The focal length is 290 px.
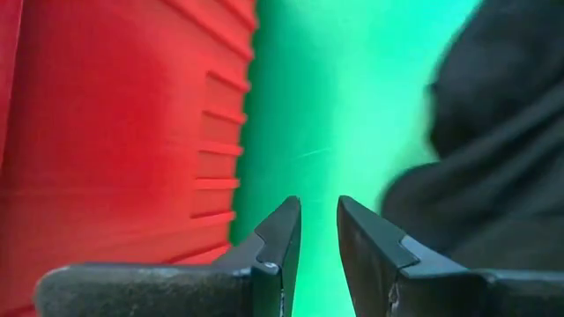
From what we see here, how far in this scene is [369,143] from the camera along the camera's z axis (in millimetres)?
262

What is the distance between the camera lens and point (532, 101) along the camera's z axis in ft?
0.689

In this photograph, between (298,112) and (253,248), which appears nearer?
(253,248)

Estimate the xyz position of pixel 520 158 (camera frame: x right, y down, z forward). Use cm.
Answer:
(17.5, -0.2, 20.9)

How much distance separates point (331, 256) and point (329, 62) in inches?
7.46

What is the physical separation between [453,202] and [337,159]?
102mm

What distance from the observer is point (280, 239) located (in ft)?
0.230

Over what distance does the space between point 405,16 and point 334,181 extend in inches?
6.48

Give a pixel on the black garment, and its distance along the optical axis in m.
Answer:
(502,158), 0.215 m

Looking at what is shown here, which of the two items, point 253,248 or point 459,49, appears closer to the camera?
point 253,248

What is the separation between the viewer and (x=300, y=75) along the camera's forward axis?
29.4 centimetres

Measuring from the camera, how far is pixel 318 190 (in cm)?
27.8

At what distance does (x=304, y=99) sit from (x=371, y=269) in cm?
24.5

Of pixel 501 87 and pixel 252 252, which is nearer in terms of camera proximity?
pixel 252 252

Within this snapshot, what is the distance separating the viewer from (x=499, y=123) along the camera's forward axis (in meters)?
0.218

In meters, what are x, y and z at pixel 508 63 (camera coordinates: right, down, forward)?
(0.173, -0.076, 0.219)

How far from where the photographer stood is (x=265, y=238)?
0.071 meters

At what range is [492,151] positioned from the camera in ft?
0.699
